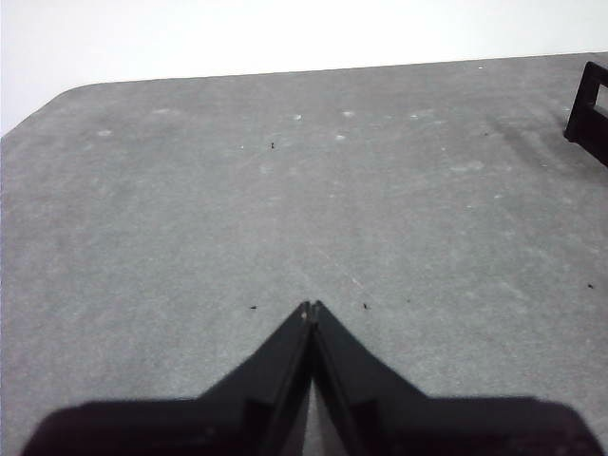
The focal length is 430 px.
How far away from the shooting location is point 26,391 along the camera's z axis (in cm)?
24.0

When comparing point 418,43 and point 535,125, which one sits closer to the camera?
point 535,125

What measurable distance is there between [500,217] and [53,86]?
705mm

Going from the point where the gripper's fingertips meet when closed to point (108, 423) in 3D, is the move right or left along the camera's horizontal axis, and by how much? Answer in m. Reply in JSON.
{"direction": "left", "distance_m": 0.025}

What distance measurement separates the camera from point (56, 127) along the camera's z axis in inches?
21.93

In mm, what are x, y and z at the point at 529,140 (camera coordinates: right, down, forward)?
(230, -93, 457)

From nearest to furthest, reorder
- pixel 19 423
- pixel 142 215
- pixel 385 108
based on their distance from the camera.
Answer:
pixel 19 423 < pixel 142 215 < pixel 385 108

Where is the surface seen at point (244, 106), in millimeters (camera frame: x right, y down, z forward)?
(-90, -166, 587)

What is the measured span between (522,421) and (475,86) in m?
0.62

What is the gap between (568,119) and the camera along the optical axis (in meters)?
0.50

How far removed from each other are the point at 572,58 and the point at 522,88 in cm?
17.6

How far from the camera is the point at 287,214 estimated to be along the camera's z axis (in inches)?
14.55

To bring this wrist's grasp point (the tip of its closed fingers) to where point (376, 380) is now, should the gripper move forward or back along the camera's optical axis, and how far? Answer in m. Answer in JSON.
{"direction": "back", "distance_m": 0.049}

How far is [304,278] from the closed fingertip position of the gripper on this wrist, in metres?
0.17

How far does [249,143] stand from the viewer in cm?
48.8

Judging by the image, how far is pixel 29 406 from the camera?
0.23 m

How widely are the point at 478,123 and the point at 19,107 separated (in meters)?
0.71

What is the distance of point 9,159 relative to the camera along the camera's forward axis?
48.7 centimetres

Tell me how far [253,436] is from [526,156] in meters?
0.44

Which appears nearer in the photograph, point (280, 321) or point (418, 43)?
point (280, 321)

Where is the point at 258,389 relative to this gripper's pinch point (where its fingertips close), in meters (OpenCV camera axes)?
(-0.010, 0.003, -0.051)

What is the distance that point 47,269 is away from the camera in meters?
0.33

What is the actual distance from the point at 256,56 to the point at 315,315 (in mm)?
651

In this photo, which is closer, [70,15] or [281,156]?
[281,156]

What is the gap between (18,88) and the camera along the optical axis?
70.0 centimetres

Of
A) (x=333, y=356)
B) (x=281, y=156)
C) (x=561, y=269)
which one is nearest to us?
(x=333, y=356)

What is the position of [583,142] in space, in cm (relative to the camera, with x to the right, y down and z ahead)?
(27.4, -8.7, 43.5)
